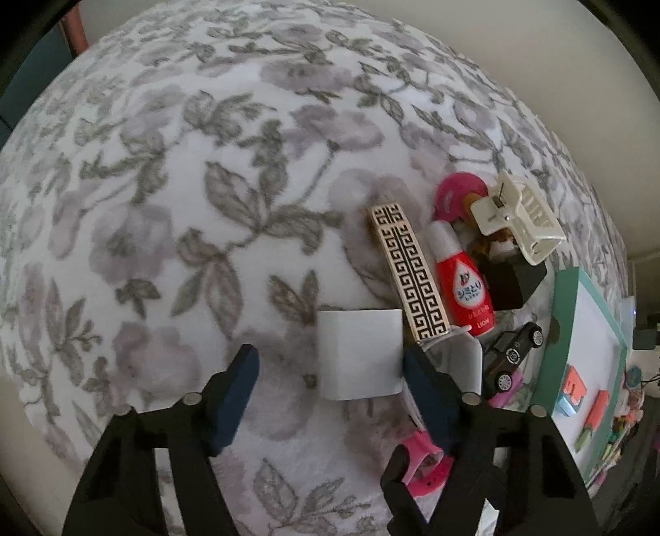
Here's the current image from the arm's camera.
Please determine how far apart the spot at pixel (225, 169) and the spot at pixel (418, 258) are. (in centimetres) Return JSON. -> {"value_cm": 12.9}
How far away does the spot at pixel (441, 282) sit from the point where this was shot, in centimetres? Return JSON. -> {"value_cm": 14.9}
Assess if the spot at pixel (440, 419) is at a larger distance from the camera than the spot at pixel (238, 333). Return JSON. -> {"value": false}
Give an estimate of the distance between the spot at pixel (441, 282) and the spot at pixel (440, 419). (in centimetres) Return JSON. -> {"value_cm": 9.6}
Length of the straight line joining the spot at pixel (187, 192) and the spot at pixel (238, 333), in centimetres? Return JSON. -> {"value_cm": 9.4}
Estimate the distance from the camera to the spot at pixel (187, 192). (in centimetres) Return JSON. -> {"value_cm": 13.4}
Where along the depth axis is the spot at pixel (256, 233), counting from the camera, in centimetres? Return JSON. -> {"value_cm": 13.8}
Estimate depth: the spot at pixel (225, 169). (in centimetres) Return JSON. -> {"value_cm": 14.1}
